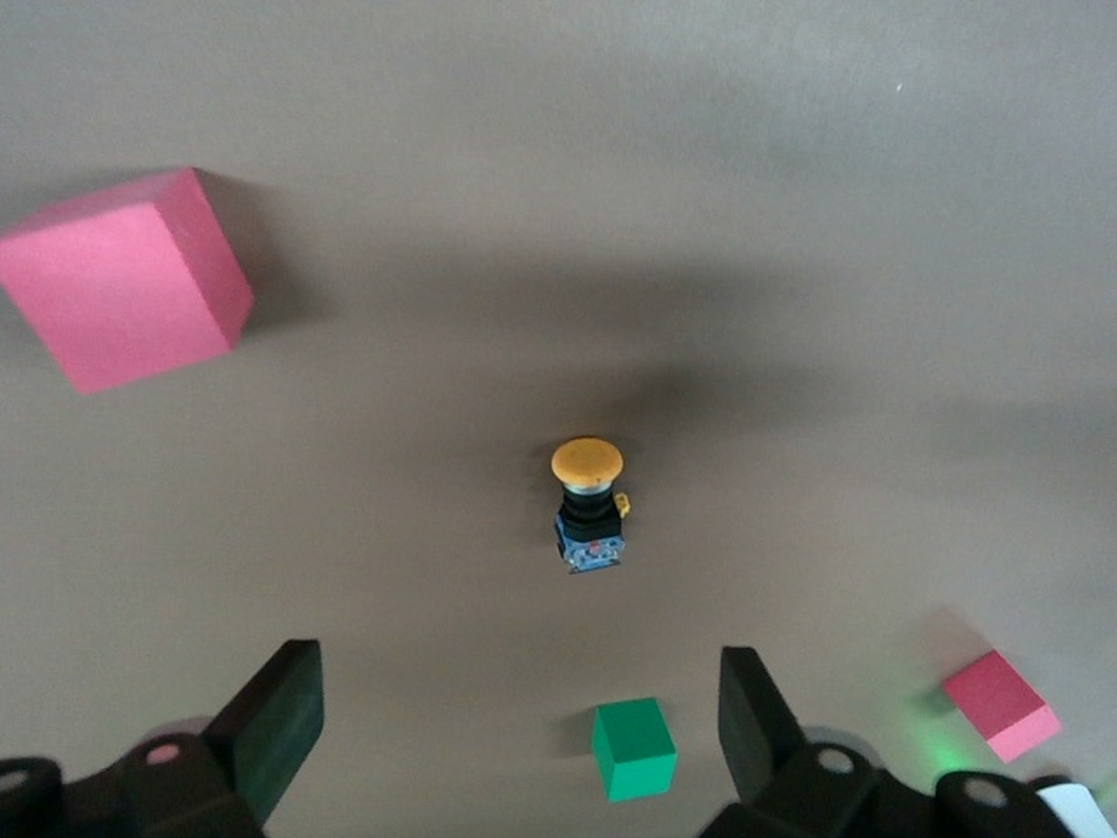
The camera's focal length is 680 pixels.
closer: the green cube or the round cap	The round cap
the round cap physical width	38 millimetres
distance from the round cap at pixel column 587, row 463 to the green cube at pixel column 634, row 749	255 millimetres
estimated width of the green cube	59 millimetres
